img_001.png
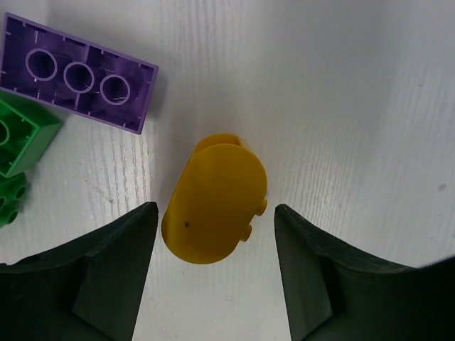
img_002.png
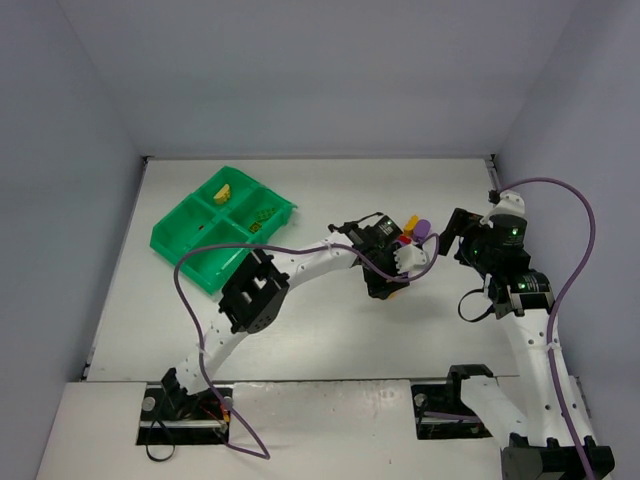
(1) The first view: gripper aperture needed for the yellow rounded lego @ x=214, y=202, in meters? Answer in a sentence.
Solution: The breadth of the yellow rounded lego @ x=214, y=202 is about 0.039 metres.
